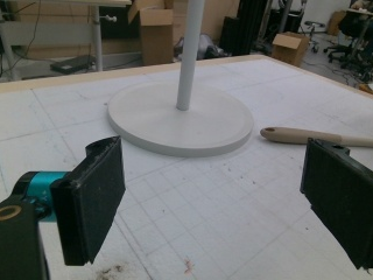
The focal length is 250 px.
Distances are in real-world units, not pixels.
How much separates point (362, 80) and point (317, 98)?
323.1 centimetres

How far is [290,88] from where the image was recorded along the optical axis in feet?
1.762

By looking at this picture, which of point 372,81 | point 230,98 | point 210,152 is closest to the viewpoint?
point 210,152

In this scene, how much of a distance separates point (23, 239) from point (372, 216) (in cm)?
8.4

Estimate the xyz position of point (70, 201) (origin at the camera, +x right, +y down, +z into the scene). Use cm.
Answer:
(-3.0, 1.6, 6.6)

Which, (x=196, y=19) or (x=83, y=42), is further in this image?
(x=83, y=42)

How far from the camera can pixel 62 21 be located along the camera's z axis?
2.077 meters

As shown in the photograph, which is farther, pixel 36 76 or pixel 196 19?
pixel 36 76

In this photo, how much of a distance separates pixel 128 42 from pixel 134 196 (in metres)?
2.752

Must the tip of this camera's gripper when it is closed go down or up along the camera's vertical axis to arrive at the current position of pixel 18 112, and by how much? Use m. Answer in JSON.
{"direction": "up", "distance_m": 0.044}

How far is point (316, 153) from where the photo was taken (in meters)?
0.094

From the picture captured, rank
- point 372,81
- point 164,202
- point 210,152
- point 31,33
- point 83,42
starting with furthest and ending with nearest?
point 372,81, point 83,42, point 31,33, point 210,152, point 164,202

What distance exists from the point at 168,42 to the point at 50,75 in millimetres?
1037

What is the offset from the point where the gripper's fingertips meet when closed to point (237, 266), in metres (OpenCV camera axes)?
(0.028, 0.088, 0.077)

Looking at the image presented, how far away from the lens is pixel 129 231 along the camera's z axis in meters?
0.205

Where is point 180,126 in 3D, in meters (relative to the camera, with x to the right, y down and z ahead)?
(-0.008, -0.018, 0.330)

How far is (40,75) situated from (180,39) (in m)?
1.496

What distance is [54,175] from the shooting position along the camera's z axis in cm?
7.8

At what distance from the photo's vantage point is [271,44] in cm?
366.0

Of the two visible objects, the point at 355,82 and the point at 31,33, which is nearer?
the point at 31,33

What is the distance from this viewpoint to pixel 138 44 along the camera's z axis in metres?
2.775

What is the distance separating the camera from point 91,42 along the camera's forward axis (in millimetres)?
1950

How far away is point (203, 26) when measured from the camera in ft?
10.290

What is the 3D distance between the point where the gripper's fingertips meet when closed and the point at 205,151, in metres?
0.183

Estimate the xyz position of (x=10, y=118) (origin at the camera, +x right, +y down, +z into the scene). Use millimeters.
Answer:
(-223, -27, 321)

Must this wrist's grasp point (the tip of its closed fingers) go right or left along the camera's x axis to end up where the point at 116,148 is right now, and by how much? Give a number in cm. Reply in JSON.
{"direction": "left", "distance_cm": 3.6}

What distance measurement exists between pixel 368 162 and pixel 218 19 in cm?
329.1
